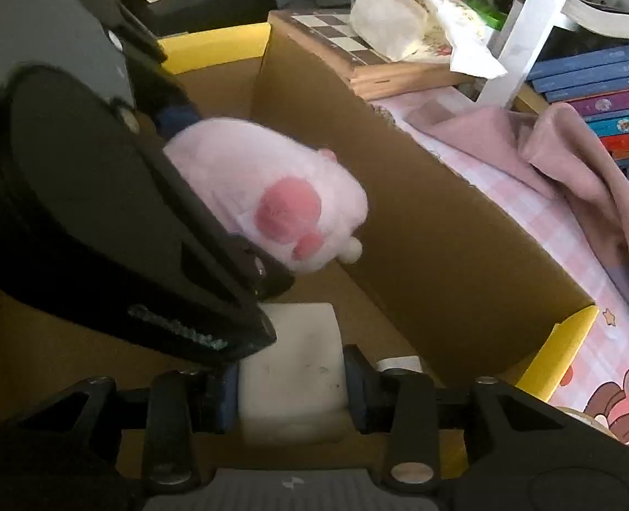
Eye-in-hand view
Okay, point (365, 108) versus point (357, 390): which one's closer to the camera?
Point (357, 390).

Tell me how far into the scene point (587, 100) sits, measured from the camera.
43.1 cm.

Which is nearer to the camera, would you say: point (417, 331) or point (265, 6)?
Point (417, 331).

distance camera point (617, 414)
25.5 cm.

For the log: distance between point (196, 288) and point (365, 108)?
15.1 cm.

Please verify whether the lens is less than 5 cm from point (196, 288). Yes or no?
No.

